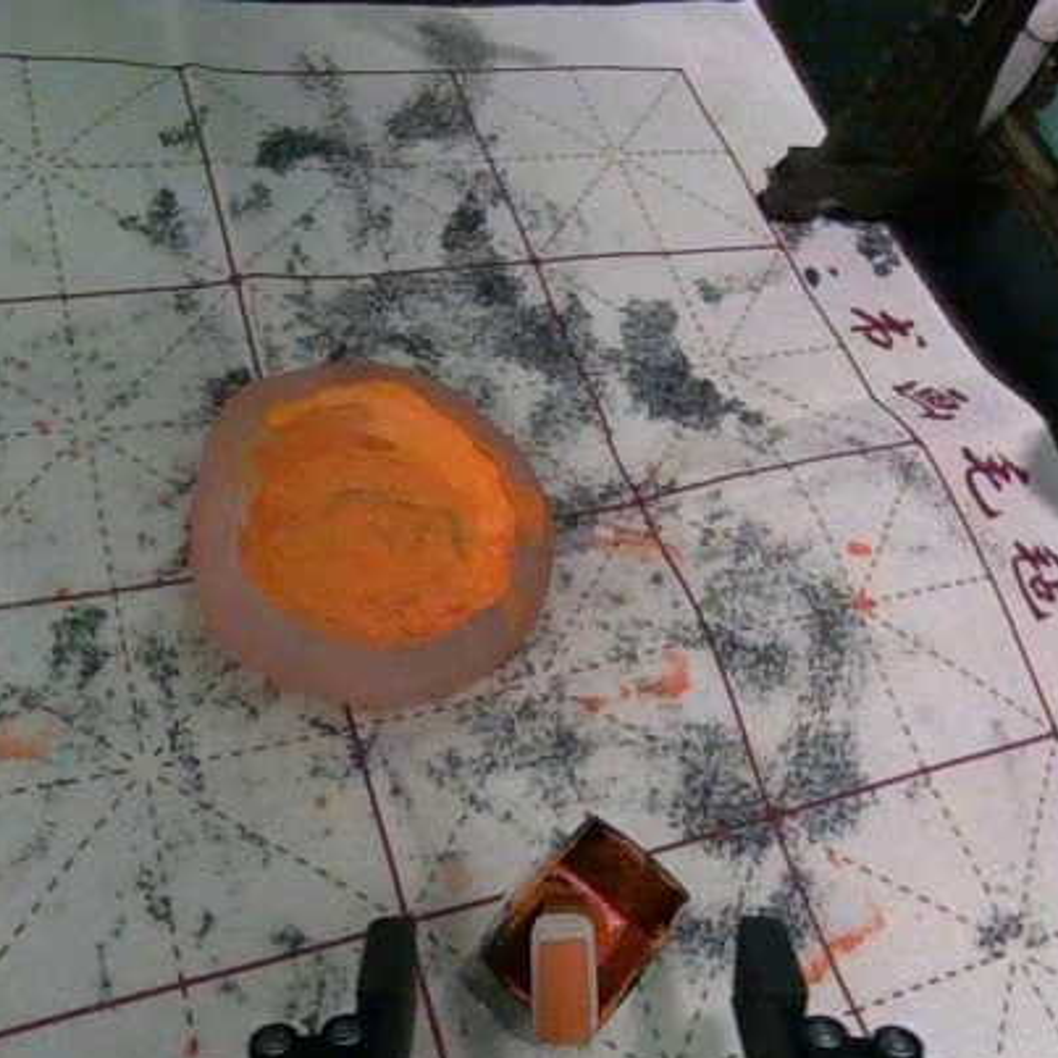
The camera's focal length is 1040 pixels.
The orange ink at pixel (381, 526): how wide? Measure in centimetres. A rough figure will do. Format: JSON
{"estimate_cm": 7}
